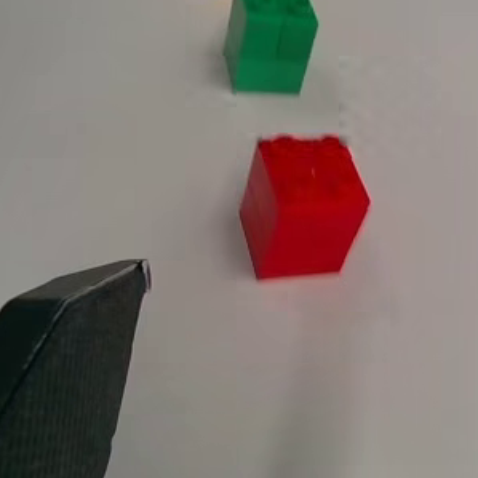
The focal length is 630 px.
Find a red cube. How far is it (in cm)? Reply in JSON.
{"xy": [304, 199], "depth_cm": 19.0}
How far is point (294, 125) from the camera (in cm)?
26.5
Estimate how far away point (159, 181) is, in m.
0.23
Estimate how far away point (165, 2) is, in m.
0.30
